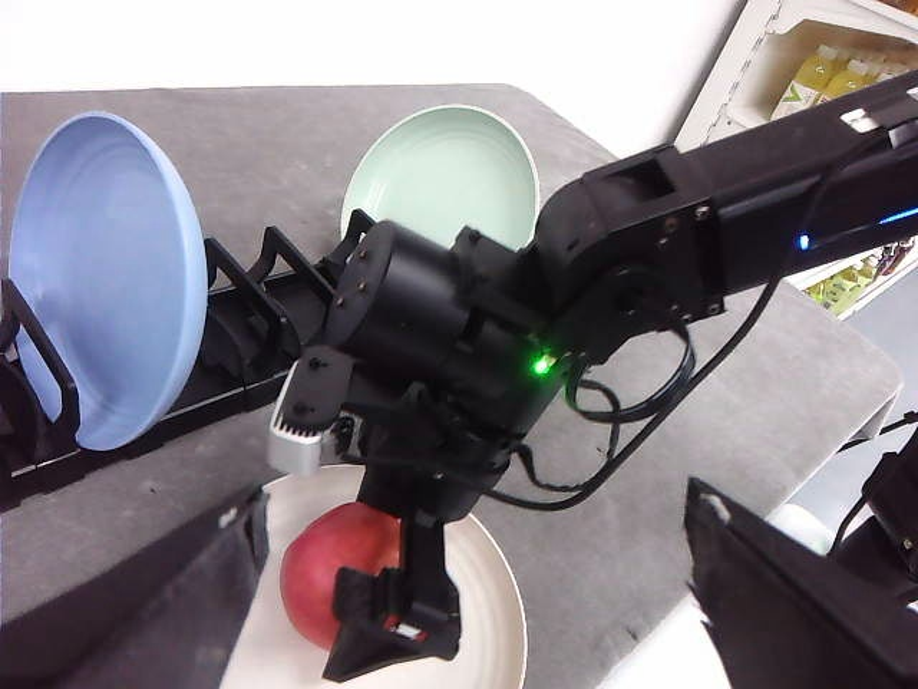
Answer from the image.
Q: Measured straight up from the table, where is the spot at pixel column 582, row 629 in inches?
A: Its height is 0.0 inches.
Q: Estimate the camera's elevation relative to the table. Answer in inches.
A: The camera is at 15.8 inches.
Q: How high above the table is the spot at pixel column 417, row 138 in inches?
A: It's 5.0 inches up.
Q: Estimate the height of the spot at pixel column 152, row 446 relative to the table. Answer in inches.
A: It's 0.0 inches up.
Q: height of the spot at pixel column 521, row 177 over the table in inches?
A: Its height is 6.0 inches.
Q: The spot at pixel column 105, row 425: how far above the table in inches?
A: It's 1.3 inches up.
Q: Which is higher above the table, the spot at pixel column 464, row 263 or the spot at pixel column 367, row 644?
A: It's the spot at pixel column 464, row 263.
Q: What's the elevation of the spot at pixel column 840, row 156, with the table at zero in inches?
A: Its height is 13.4 inches.
